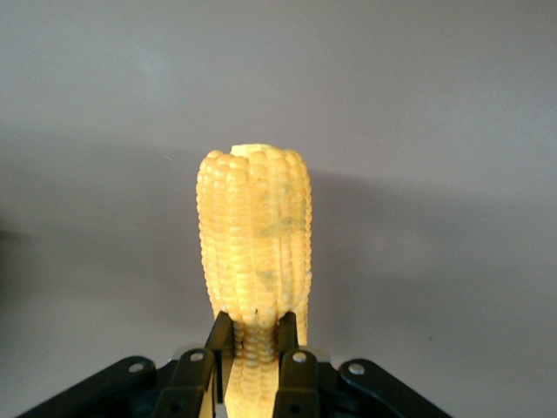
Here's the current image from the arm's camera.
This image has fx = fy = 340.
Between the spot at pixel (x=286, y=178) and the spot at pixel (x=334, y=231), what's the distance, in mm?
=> 146 millimeters
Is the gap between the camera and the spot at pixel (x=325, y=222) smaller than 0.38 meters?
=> yes
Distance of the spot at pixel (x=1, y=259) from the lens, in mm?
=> 288 millimeters
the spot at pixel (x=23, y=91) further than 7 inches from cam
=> yes
